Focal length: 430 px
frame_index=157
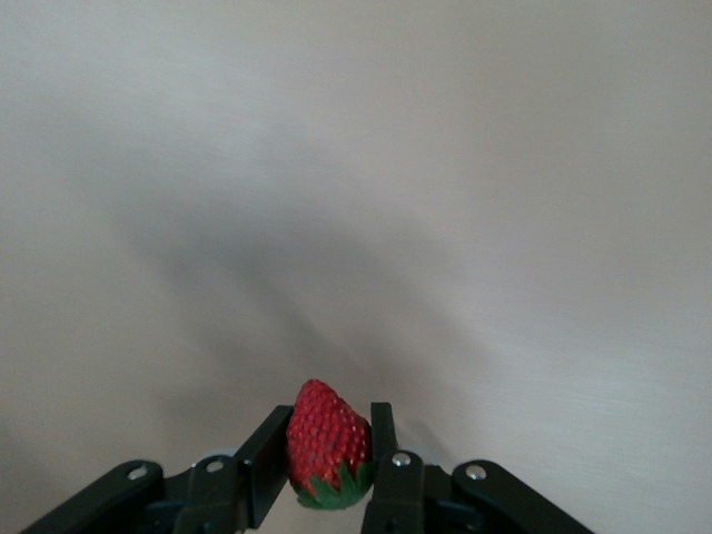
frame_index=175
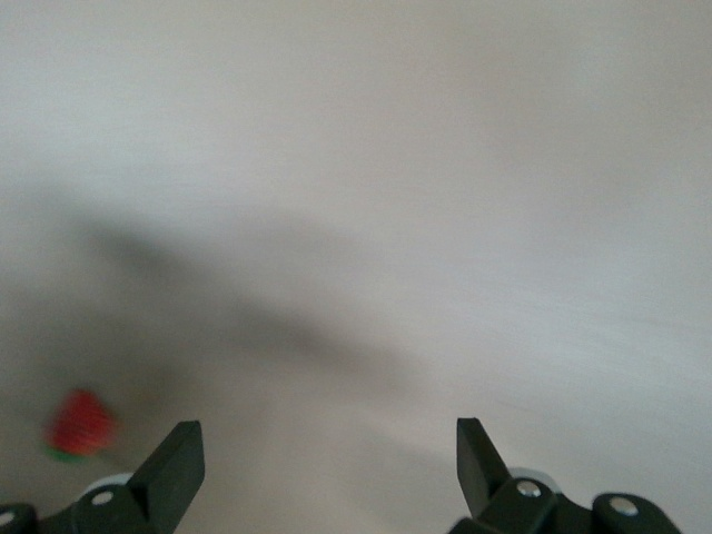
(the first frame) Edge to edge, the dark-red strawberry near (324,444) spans three centimetres.
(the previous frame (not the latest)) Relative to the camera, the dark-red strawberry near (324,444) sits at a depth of thirteen centimetres.
